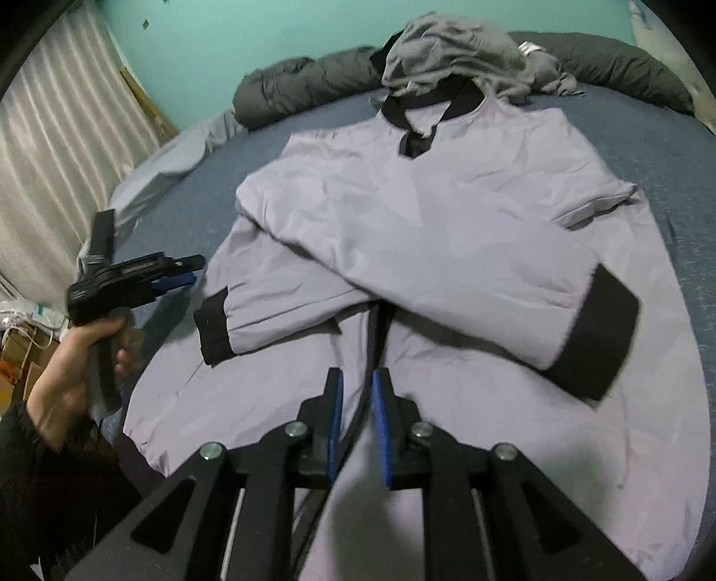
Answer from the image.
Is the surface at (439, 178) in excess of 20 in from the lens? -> no
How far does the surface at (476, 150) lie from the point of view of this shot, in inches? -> 9.7 in
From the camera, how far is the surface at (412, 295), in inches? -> 6.0 in
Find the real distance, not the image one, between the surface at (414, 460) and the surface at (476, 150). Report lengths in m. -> 0.303 m
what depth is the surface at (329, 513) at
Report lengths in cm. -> 11.1 cm
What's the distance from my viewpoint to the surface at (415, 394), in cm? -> 13.9 cm
